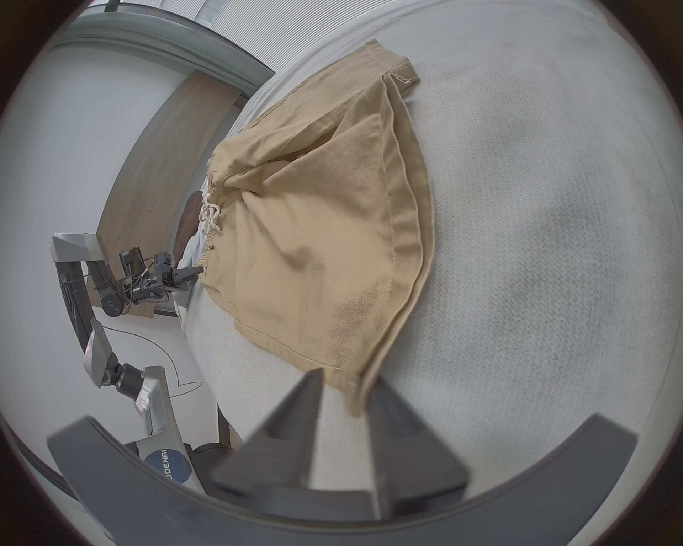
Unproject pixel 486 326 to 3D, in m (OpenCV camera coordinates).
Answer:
(0.065, 0.023, 0.067)

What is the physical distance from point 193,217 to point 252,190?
424 millimetres

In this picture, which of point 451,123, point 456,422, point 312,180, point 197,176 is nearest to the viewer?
point 456,422

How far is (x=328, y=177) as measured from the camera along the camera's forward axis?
13.0 centimetres

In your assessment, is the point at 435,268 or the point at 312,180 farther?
the point at 312,180

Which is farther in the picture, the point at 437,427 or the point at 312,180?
the point at 312,180

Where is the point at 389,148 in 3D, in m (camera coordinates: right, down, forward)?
(0.029, -0.074, 0.093)

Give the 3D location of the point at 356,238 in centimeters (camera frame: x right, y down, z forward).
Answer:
(1.0, -2.3, 11.7)

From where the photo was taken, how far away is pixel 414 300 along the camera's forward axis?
8.4 centimetres

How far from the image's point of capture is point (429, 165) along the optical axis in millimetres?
96

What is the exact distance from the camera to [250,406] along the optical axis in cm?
17.0

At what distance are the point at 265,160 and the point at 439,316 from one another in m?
0.230

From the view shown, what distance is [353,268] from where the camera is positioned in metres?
0.111

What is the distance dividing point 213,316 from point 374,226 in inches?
12.64

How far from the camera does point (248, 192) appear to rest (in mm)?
222

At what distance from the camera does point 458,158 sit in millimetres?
84

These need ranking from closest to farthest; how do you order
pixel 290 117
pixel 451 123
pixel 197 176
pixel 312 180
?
pixel 451 123, pixel 312 180, pixel 290 117, pixel 197 176

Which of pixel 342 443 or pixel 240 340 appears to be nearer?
pixel 342 443

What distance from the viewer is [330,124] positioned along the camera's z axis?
0.455 ft

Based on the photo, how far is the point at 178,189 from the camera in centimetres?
71.2

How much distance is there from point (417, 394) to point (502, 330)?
5.1 centimetres

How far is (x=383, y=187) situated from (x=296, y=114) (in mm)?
205

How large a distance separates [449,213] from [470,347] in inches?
2.64
